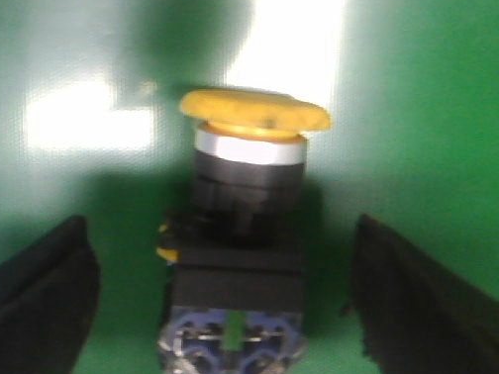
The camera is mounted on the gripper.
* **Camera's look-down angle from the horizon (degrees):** 77
